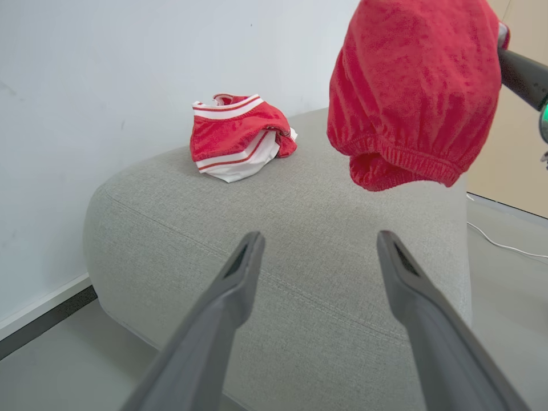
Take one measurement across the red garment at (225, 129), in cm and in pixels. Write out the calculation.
Real span ≈ 13.8 cm
Endpoints: (192, 134), (287, 120)
Span in pixels = sqrt((287 - 192)^2 + (134 - 120)^2) = 96 px
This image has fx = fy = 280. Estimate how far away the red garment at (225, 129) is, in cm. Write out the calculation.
Depth = focal length * real span / span in pixels = 280 * 13.8 / 96 = 40.2 cm
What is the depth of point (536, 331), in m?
0.779
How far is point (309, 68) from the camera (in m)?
1.087
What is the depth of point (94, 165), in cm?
50.1
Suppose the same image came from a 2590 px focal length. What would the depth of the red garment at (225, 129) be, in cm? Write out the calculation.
Depth = focal length * real span / span in pixels = 2590 * 13.8 / 96 = 372.3 cm
